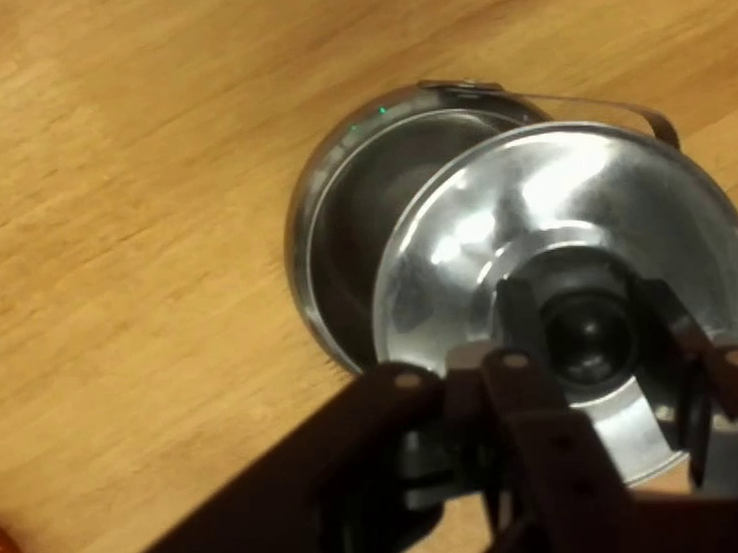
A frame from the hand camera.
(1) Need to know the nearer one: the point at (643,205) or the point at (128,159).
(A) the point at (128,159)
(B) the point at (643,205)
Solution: (B) the point at (643,205)
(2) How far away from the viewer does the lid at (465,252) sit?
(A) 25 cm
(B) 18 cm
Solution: (B) 18 cm
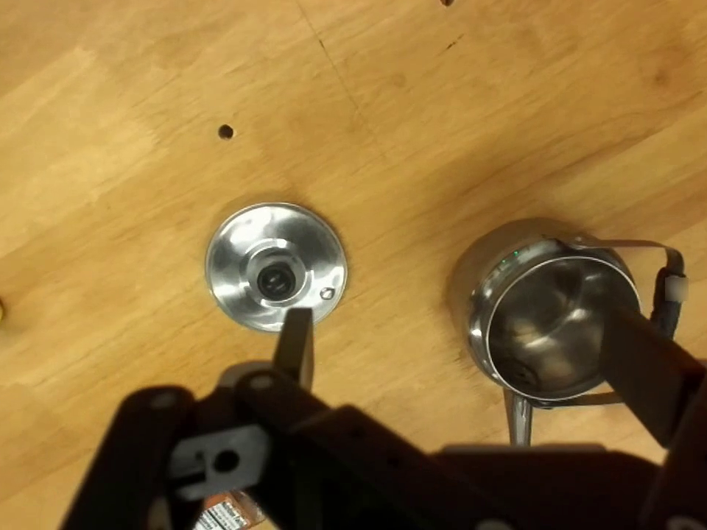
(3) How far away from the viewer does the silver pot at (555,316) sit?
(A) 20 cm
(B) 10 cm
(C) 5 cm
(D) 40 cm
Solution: (D) 40 cm
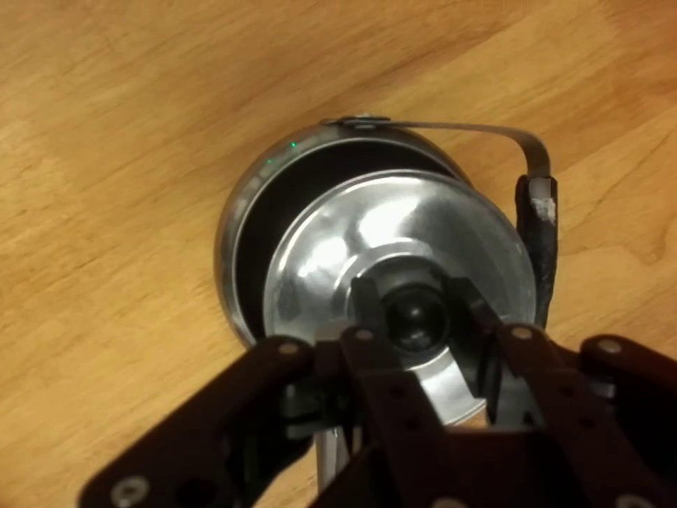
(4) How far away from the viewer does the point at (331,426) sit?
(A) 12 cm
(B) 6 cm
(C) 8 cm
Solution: (A) 12 cm
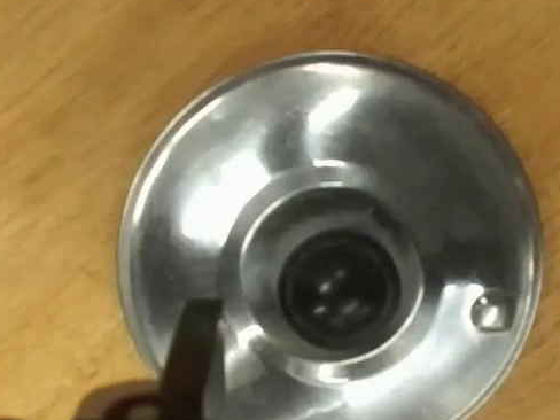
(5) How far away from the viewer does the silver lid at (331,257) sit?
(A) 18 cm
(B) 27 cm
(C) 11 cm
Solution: (A) 18 cm
